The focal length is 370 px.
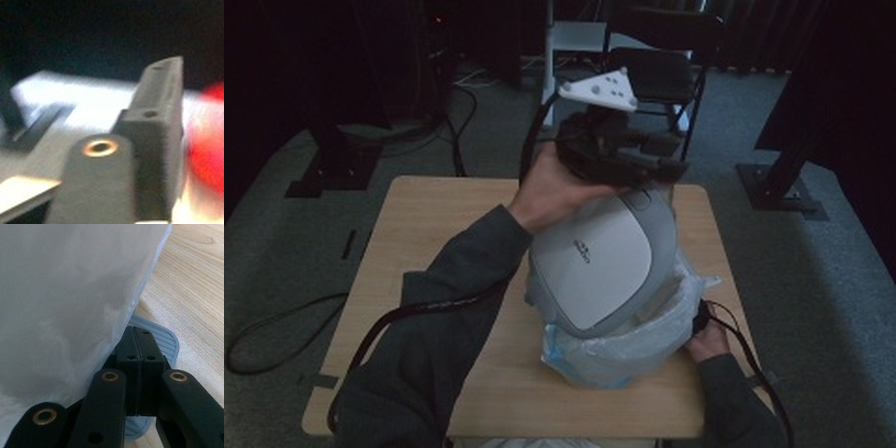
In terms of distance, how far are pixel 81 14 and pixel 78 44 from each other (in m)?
0.143

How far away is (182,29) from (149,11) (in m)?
0.133

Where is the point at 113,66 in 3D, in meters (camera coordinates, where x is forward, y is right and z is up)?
(1.499, 0.011, 0.182)

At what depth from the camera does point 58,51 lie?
156.1cm

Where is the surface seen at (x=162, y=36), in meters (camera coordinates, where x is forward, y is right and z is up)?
(1.304, 0.180, 0.272)

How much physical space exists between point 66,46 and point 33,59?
0.635 feet

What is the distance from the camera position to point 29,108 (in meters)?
1.809

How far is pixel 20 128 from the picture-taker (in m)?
1.692

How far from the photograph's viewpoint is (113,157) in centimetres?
7.1

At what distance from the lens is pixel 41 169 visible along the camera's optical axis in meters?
1.516

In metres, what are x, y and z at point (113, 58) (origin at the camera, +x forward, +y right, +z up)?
(1.466, 0.010, 0.212)

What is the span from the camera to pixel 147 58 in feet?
4.587

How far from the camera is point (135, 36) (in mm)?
1352

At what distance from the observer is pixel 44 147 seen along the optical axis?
1.600 metres

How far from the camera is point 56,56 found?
62.44 inches

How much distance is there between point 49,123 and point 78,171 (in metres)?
1.654

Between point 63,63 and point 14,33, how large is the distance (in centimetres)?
21.6

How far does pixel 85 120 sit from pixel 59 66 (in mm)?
256
